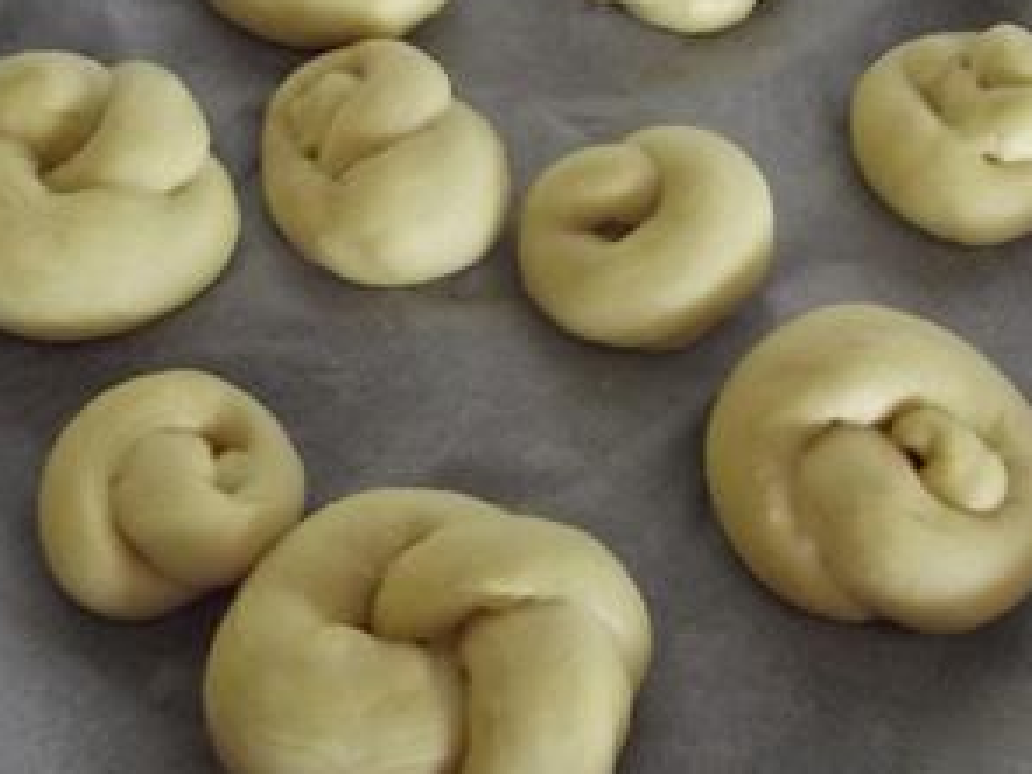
the knotted bread roll near <432, 674> z distance from camera - 60 centimeters
